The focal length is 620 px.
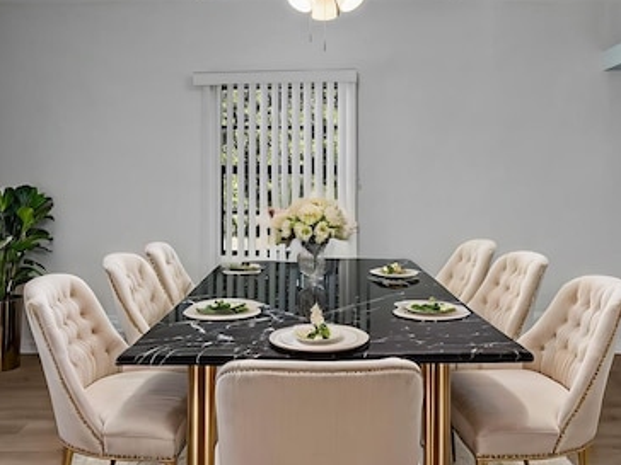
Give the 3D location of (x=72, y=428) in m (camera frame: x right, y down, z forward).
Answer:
(-0.80, 0.65, 2.11)

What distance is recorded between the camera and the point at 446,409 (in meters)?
2.09

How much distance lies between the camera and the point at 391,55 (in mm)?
4850

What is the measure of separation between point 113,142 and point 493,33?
313cm

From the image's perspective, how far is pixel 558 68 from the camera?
4901mm

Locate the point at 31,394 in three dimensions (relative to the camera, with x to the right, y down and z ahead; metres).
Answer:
(-1.73, 1.00, 3.87)

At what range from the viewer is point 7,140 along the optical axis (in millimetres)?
4877

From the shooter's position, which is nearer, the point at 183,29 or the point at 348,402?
the point at 348,402

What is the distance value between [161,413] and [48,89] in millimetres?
3579

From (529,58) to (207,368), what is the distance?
13.1 feet

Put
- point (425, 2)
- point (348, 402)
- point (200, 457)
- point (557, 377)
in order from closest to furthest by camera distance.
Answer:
point (348, 402)
point (200, 457)
point (557, 377)
point (425, 2)

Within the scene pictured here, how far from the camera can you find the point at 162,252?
3.49 meters

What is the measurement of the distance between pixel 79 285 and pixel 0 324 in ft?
7.41

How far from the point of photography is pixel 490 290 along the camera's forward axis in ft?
10.8

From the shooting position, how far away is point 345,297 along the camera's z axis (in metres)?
2.80

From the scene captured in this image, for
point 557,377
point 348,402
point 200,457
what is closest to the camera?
point 348,402

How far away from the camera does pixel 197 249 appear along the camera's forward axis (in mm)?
4957

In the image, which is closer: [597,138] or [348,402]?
[348,402]

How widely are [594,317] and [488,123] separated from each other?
289 centimetres

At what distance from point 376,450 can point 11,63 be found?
4.59m

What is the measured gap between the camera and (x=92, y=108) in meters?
4.87

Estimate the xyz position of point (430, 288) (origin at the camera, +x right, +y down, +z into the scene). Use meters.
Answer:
(0.57, 0.26, 3.03)
